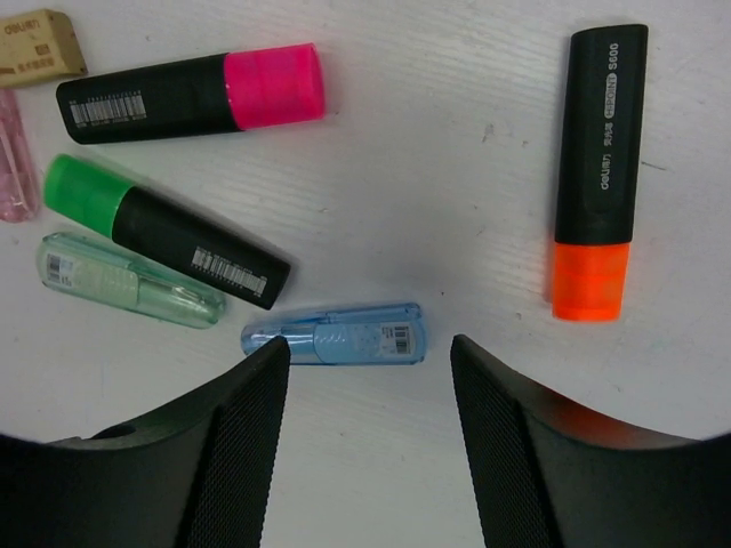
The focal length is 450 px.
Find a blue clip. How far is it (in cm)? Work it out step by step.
Pixel: (334, 338)
Edges: (241, 333), (426, 333)
Apparent size = 426 − 241 = 185 px
Physical size ≈ 8.4 cm
Depth = focal length × physical size ÷ apparent size = 450 × 8.4 ÷ 185 = 20.4 cm
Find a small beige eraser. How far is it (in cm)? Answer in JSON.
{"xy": [40, 46], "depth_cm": 16.6}
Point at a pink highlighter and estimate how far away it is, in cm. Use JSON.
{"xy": [192, 95], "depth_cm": 16.2}
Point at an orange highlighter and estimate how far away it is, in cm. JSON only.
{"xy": [599, 171], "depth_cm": 15.6}
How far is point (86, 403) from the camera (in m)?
0.241
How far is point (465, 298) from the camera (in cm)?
19.4
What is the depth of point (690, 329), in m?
0.187
